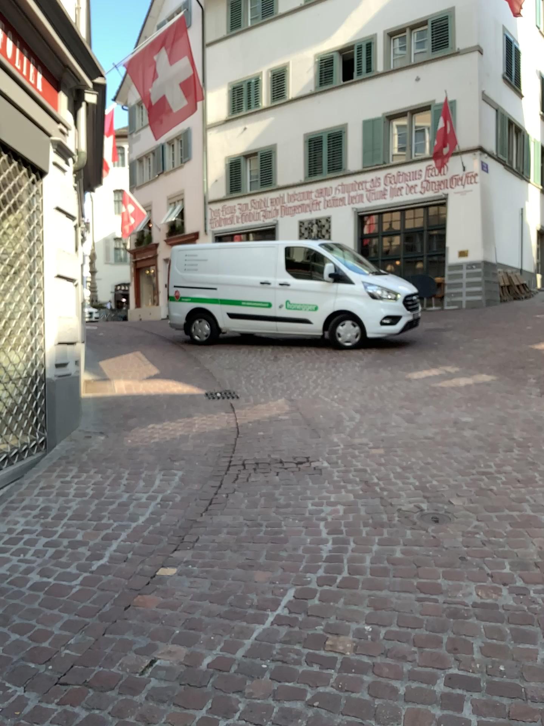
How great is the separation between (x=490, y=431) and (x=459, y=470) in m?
1.00

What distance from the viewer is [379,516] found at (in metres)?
3.32

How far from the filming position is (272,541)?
10.1ft

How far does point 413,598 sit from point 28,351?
3.32 meters

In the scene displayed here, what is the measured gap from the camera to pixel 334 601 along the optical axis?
251cm

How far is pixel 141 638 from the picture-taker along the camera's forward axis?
7.76 feet

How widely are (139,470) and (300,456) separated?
3.82 ft

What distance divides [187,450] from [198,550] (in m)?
1.69

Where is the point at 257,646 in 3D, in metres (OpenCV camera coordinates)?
(-0.06, 1.05, 2.25)

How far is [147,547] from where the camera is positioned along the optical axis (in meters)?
3.11

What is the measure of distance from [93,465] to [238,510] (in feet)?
4.44

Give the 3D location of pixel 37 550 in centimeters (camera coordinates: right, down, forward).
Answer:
(-120, 96, 310)

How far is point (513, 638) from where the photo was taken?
7.17 feet

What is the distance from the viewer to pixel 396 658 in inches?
83.5

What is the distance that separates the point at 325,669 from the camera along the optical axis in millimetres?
2088

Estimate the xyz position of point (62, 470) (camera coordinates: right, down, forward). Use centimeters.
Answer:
(-146, 76, 420)

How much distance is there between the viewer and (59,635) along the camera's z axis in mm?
2418
